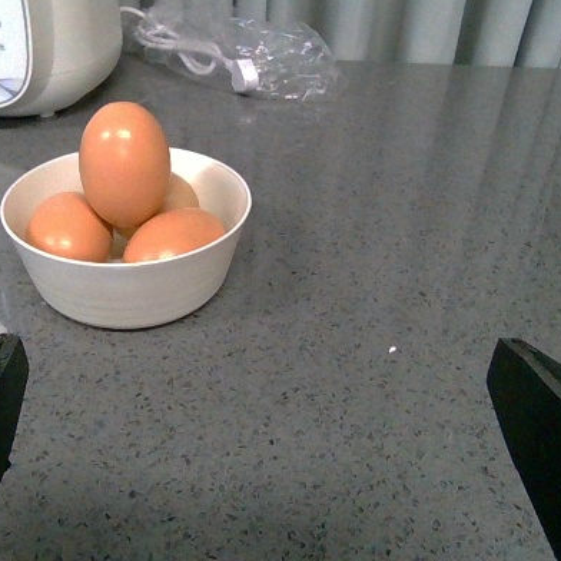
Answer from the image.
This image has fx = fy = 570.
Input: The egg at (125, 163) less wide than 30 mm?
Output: no
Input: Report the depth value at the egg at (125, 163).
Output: It's 25.5 cm away.
